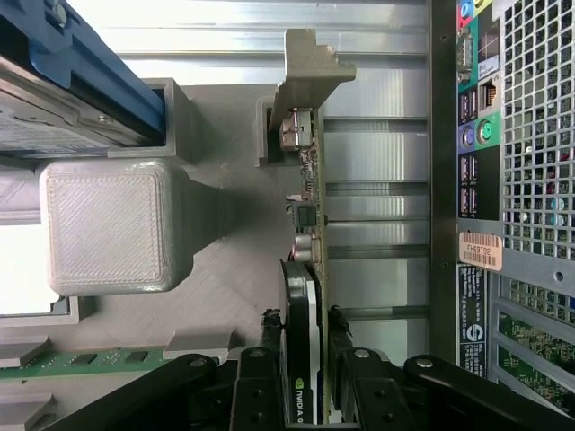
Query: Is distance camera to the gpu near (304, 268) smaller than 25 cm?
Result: Yes
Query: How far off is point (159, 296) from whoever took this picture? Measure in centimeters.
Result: 21.3 cm from the camera.
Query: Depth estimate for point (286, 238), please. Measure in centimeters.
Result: Maybe 21.6 cm.
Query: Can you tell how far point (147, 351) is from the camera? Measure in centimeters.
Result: Approximately 20.7 cm.
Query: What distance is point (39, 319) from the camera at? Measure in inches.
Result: Around 7.8 in.
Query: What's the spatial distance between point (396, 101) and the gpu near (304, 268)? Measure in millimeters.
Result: Estimated: 134 mm.
